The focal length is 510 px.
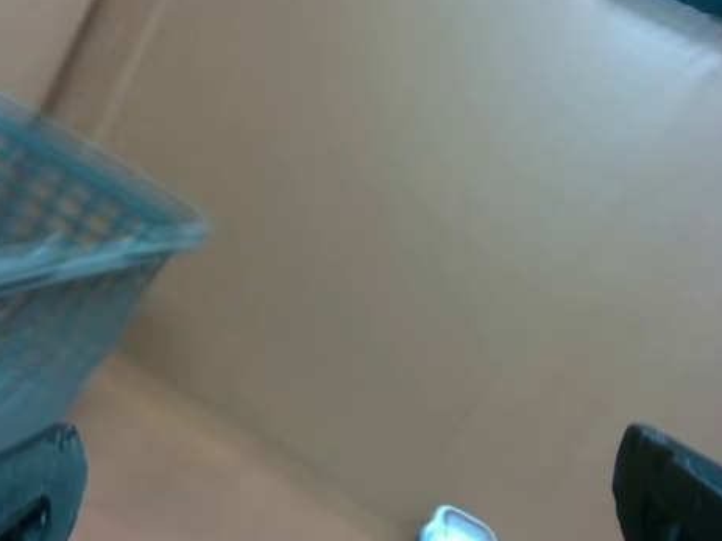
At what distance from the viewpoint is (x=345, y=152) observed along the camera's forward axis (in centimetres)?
65.2

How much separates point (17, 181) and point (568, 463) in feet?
2.384

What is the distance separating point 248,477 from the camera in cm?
66.3

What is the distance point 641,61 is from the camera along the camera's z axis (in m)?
0.609

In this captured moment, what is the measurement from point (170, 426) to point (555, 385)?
0.513m

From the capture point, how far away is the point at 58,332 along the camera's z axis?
34.0 centimetres

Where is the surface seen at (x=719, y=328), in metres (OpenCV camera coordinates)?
(0.444, 0.072, 0.639)

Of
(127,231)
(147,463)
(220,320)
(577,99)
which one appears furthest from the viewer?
(220,320)

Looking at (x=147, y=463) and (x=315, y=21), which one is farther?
(x=315, y=21)

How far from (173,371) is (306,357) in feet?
0.637

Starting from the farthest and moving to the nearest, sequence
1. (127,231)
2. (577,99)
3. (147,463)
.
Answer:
(577,99) → (147,463) → (127,231)

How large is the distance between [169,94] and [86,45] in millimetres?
134

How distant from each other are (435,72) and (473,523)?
599mm

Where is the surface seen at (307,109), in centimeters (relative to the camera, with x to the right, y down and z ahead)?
(-6.9, -20.6, 65.0)

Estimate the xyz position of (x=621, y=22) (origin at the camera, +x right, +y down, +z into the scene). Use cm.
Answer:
(30.6, -29.3, 60.6)

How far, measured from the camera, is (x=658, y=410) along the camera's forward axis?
2.159 feet

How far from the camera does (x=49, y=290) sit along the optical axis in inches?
11.34

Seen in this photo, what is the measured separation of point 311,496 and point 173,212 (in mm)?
448

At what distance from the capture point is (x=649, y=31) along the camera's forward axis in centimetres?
60.5

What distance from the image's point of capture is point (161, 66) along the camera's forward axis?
2.168 feet

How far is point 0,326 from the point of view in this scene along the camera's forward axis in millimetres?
268

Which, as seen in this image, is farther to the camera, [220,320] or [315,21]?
[220,320]
